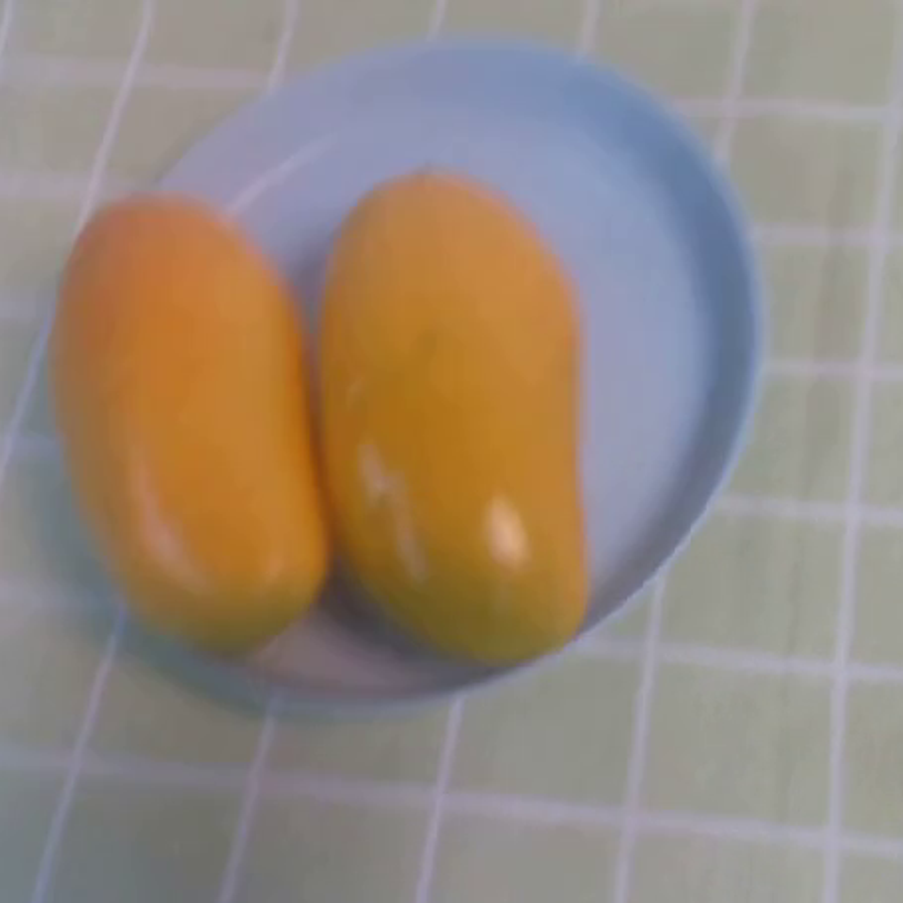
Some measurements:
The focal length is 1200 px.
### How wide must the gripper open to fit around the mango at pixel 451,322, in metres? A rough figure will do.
around 0.07 metres

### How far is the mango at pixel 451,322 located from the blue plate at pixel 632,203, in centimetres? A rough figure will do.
around 10 centimetres

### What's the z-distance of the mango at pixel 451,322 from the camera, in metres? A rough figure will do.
around 0.29 metres

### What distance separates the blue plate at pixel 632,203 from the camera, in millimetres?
around 364 millimetres

